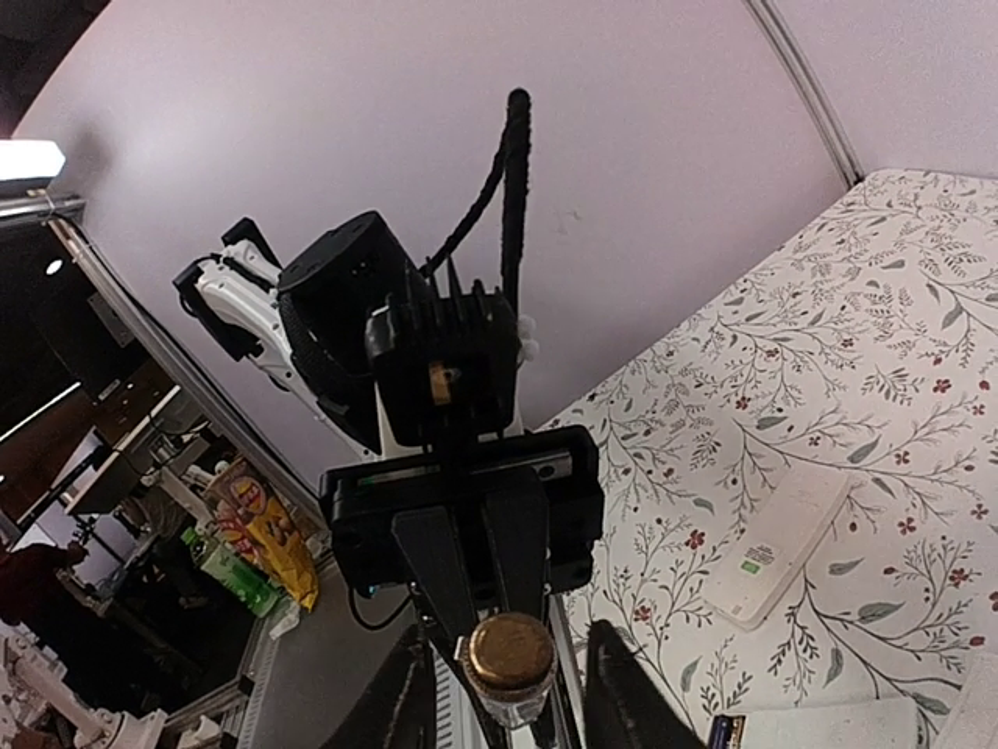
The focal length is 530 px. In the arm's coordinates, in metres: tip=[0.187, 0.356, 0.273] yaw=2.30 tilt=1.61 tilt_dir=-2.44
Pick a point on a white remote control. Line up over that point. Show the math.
White remote control: pixel (767, 557)
Spot straight below the gripper: below the image
Offset right in the image: about 0.052 m
Offset up in the image: about 0.188 m
Image right, in the arm's axes = (cos(yaw), sin(yaw)) = (cos(2.30), sin(2.30)) = (-0.666, 0.746)
Image up, in the arm's axes = (-sin(yaw), cos(yaw)) = (-0.746, -0.666)
Move = offset right * image right + offset up * image up = 0.052 * (-0.666, 0.746) + 0.188 * (-0.746, -0.666) = (-0.175, -0.086) m
Target = tip + move = (0.187, 0.356) + (-0.175, -0.086) = (0.012, 0.270) m
Length of the move = sqrt((-0.175)^2 + (-0.086)^2) = 0.195 m
Lined up to begin with (within 0.02 m)? 0.195 >= 0.02, so no
